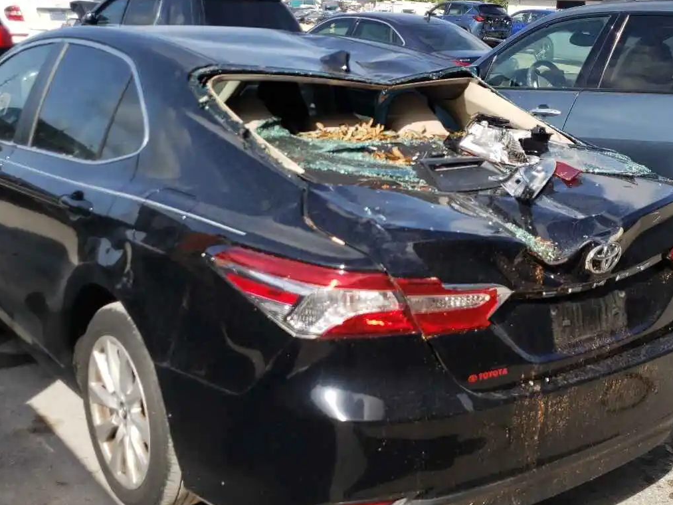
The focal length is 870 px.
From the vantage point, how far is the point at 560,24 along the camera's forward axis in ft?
19.1

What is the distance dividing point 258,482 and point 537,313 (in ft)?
2.97

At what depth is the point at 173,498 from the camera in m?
2.77

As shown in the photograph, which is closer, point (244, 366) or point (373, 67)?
point (244, 366)

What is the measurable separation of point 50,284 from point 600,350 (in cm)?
202

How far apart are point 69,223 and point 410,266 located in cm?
146

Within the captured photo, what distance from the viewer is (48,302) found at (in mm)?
3341

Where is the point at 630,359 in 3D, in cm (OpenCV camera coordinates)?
(91, 33, 266)

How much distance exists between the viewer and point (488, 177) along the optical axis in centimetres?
287

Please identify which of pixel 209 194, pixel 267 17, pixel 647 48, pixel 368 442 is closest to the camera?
pixel 368 442

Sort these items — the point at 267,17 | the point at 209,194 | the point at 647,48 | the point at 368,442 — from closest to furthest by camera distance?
the point at 368,442, the point at 209,194, the point at 647,48, the point at 267,17

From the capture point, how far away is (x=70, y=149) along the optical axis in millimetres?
3336

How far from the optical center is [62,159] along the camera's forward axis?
3.34m

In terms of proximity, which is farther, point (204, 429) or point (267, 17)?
point (267, 17)

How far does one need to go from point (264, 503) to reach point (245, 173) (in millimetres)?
936

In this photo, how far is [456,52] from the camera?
1192cm

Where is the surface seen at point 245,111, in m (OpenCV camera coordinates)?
(-0.31, -0.49, 3.01)

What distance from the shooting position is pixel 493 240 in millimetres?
2355

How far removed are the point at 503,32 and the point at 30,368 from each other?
24576mm

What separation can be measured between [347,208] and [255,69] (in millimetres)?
896

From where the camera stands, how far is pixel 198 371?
245 cm

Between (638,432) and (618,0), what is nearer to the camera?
(638,432)

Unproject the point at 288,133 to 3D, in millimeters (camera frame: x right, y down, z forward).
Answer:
(-169, -419, 3079)
